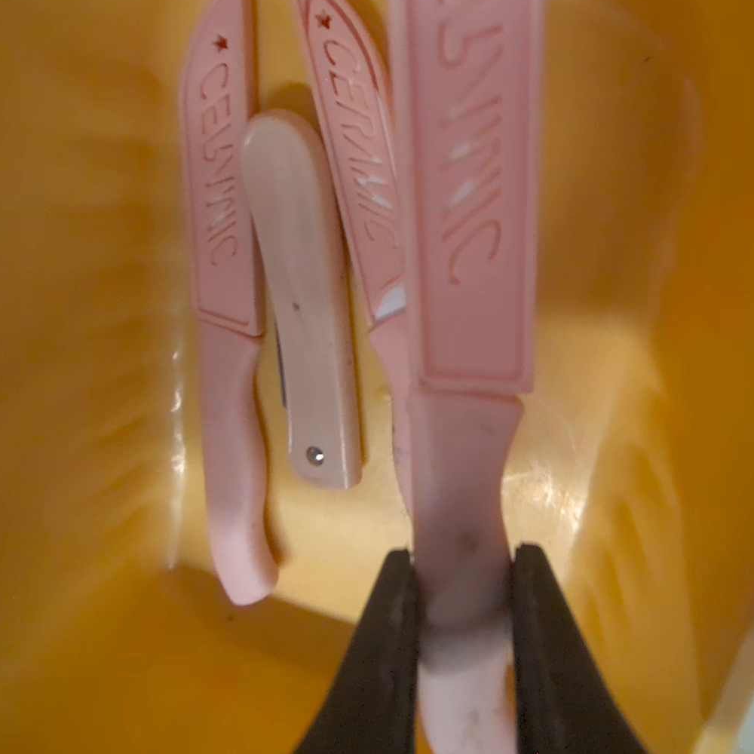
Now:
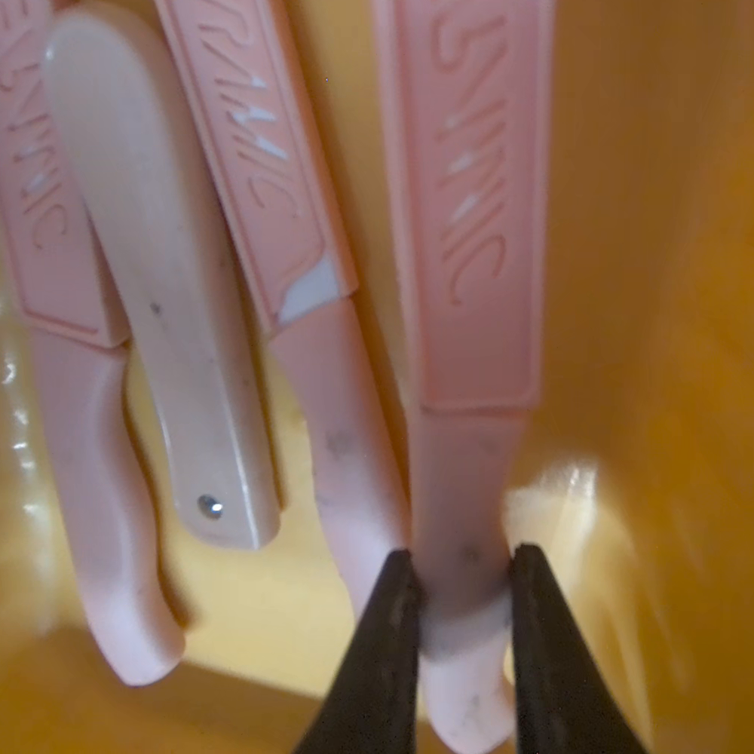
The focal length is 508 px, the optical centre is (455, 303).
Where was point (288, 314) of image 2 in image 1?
[381, 315]
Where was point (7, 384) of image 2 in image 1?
[176, 362]
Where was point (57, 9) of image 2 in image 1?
[252, 113]
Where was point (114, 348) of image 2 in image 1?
[257, 336]
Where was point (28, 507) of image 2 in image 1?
[173, 460]
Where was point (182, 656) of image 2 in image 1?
[274, 587]
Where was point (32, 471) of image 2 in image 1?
[181, 432]
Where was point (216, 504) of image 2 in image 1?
[319, 454]
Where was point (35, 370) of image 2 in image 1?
[198, 351]
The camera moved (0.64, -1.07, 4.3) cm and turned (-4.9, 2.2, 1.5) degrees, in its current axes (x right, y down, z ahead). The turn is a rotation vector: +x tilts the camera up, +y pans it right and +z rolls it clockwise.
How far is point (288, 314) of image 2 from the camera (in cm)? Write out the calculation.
Match in image 1: (381, 315)
Lens distortion: small
Without the rotation = (381, 315) rotated by (4.9, -2.2, -1.5) degrees = (361, 274)
Shift in x = 361 - 288 = 73 px
Pixels from centre = 361 - 455 = -94 px
Depth = (focal length * move right - pixels from centre * move ahead) / shift = (508 * 0.64 - (-94) * 4.3) / 73 = (325.12 - (-404.2)) / 73 = 729.32 / 73 = 10.0 cm
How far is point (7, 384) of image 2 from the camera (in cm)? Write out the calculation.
Match in image 1: (176, 362)
Lens distortion: small
Without the rotation = (176, 362) rotated by (4.9, -2.2, -1.5) degrees = (153, 327)
Shift in x = 153 - 7 = 146 px
Pixels from centre = 153 - 455 = -302 px
Depth = (focal length * move right - pixels from centre * move ahead) / shift = (508 * 0.64 - (-302) * 4.3) / 146 = (325.12 - (-1298.6)) / 146 = 1623.72 / 146 = 11.1 cm
